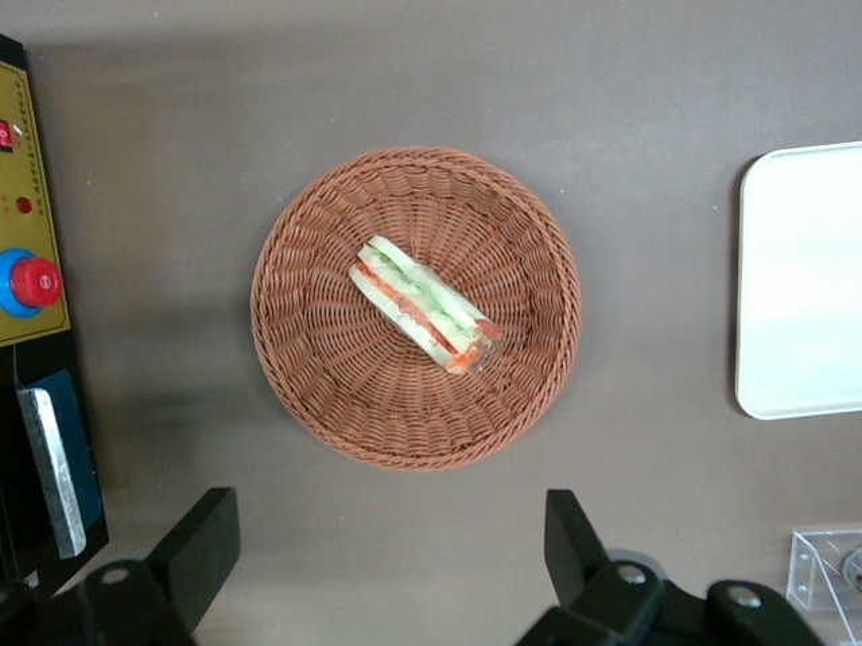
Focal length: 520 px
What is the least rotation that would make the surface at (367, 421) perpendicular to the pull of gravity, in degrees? 55
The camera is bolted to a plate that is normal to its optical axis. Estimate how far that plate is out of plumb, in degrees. 78
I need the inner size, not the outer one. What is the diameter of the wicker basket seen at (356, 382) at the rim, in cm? 28
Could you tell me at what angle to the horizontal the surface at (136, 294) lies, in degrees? 0
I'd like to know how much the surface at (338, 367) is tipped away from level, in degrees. 3
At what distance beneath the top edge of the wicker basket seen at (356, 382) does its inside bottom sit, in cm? 5
